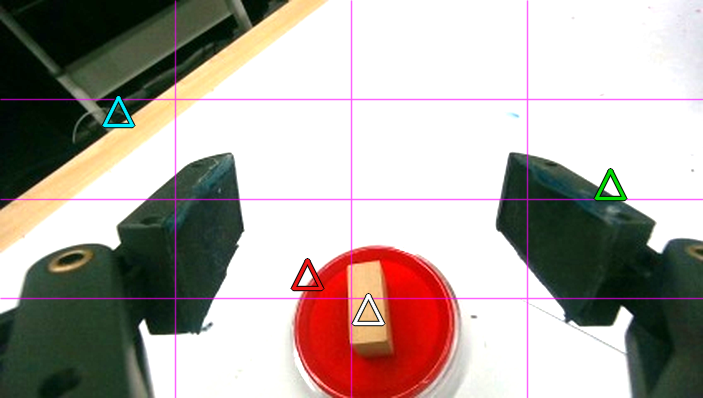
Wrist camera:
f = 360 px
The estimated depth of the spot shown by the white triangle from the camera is 147 mm.
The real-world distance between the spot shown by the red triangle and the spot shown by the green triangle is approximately 176 mm.
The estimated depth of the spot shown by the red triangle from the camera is 206 mm.
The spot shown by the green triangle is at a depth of 198 mm.
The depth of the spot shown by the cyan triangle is 1423 mm.
